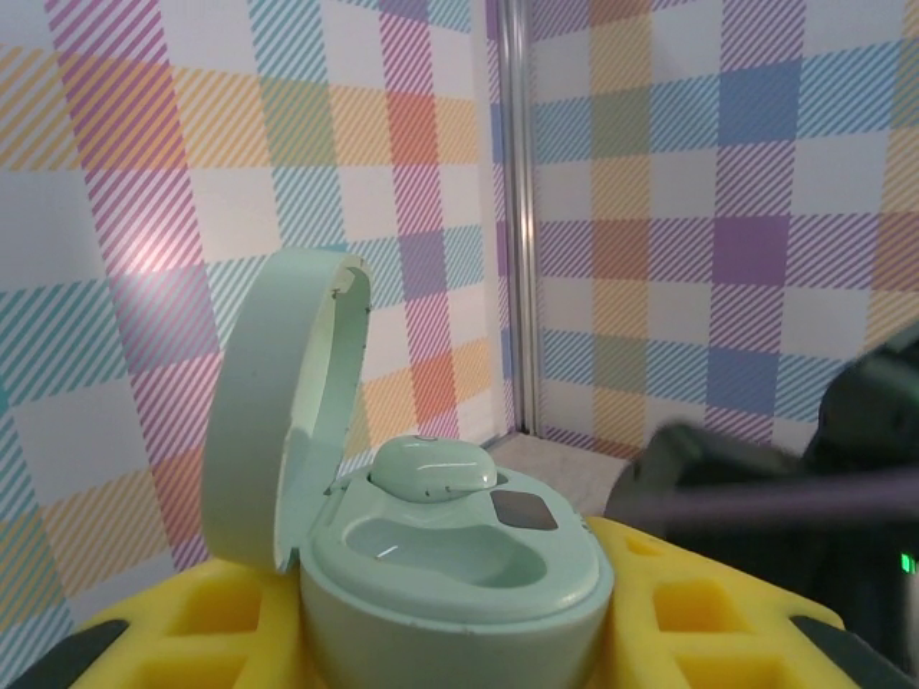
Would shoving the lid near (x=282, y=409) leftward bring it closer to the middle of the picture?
No
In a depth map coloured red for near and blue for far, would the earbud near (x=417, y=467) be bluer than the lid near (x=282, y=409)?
Yes
